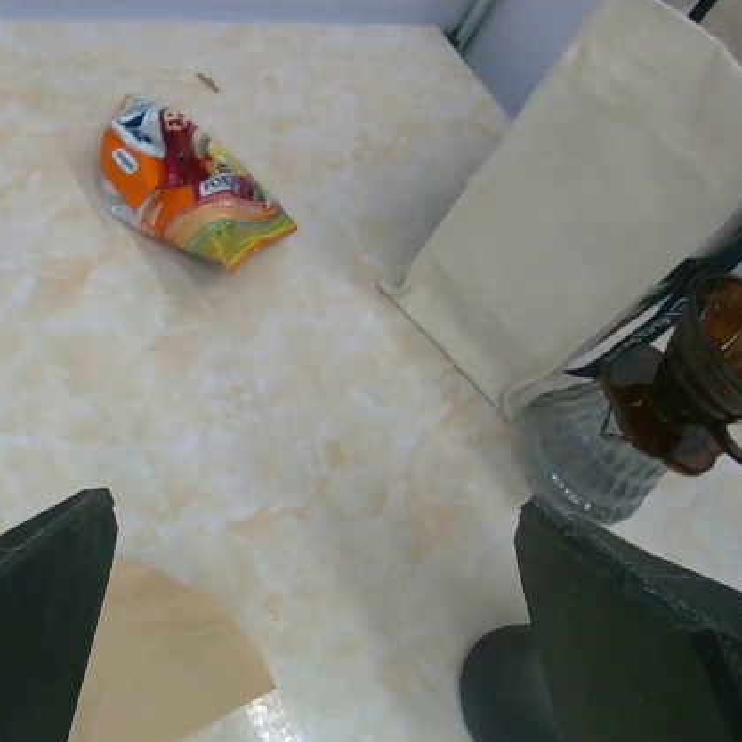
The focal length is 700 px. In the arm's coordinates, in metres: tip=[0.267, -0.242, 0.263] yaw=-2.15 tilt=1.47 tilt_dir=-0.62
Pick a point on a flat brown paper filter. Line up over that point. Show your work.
Flat brown paper filter: pixel (155, 662)
Where the gripper would land: (132, 715)
Error right in the image ≈ 0.007 m
Error up in the image ≈ 0.025 m
Image right, in the arm's axes = (cos(yaw), sin(yaw)) = (cos(-2.15), sin(-2.15)) = (-0.547, -0.837)
Image up, in the arm's axes = (-sin(yaw), cos(yaw)) = (0.837, -0.547)
Move = error right × image right + error up × image up = 0.007 × (-0.547, -0.837) + 0.025 × (0.837, -0.547) = (0.017, -0.020) m
Goal = tip + move = (0.267, -0.242) + (0.017, -0.020) = (0.284, -0.262) m
Length of the move = √(0.017² + (-0.020)²) = 0.026 m
Lined up to begin with (within 0.02 m)? 0.026 ≥ 0.02, so no
